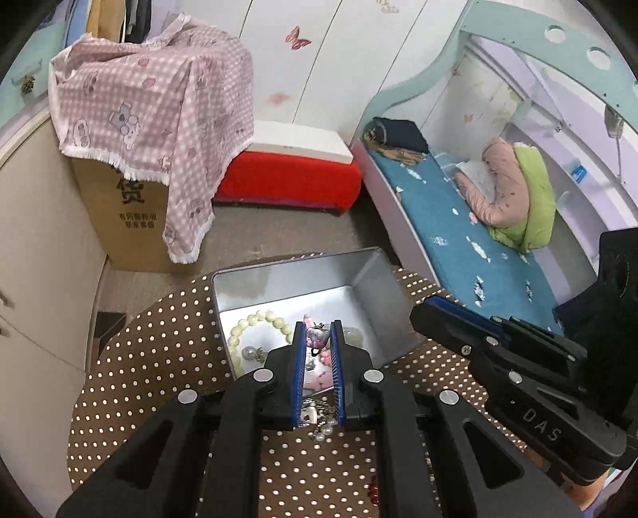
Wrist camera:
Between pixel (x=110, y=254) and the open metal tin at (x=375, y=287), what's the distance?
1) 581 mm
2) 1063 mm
2
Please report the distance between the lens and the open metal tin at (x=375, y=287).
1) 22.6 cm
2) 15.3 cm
1
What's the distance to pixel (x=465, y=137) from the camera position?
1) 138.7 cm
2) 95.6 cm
1
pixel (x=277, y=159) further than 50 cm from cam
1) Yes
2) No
1
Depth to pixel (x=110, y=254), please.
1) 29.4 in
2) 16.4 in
1
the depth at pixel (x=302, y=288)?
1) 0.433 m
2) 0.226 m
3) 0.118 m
2
